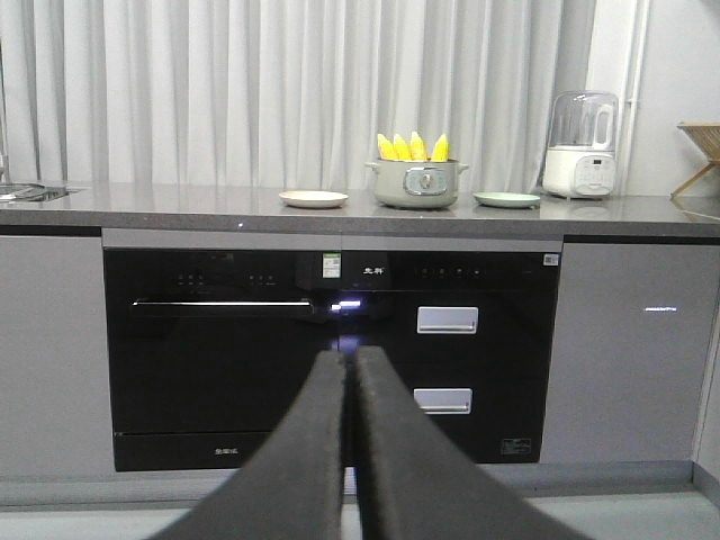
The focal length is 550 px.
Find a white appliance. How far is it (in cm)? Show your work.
Position in the image: (581, 145)
Edge pixels: (577, 196), (584, 91)
Size in the image = √((584 - 577)² + (196 - 91)²) = 105 px
Physical size ≈ 35.9 cm
Depth = focal length × physical size / size in the image = 550 × 35.9 / 105 = 188.0 cm
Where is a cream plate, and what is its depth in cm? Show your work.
Position in the image: (304, 199)
Edge pixels: (281, 199), (347, 199)
Size in the image = 347 - 281 = 66 px
Physical size ≈ 17.9 cm
Depth = focal length × physical size / size in the image = 550 × 17.9 / 66 = 149.2 cm
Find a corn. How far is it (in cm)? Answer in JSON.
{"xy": [386, 146], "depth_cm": 162.0}
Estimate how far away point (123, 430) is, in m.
1.47
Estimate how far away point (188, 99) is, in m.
1.93
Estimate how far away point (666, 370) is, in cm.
159.1
